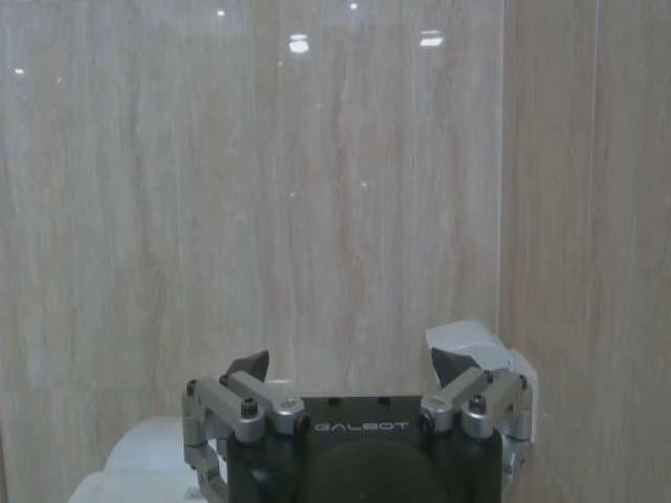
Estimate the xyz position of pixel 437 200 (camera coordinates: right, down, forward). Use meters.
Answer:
(0.180, -0.075, 0.619)

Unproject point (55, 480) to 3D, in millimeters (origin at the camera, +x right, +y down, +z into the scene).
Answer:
(-598, 356, 715)

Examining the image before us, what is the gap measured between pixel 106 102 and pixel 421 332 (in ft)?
2.300

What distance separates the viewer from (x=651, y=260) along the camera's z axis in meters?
0.301

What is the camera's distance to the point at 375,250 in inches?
24.99

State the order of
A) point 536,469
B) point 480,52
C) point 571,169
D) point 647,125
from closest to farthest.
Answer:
point 647,125, point 571,169, point 536,469, point 480,52

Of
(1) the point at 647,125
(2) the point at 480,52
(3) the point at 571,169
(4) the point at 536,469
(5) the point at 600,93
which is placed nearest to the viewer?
(1) the point at 647,125

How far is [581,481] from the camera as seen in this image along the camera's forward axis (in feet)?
1.292

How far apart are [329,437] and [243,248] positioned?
1.841 feet

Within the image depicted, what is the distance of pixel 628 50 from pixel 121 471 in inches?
28.62

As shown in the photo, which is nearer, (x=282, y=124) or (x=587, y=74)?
(x=587, y=74)

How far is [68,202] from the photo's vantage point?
0.688 metres

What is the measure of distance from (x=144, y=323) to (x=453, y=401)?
0.704m

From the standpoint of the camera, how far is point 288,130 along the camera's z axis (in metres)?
0.637

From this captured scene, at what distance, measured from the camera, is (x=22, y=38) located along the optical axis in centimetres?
69.1

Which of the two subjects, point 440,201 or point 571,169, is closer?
point 571,169

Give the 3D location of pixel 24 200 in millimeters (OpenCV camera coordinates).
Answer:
(-646, -85, 698)

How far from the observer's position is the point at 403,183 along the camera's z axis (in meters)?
0.624

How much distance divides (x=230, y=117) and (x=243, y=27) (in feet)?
0.419

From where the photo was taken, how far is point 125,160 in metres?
0.672

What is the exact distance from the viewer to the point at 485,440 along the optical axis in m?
0.133

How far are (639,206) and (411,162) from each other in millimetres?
352

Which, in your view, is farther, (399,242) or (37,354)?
(37,354)
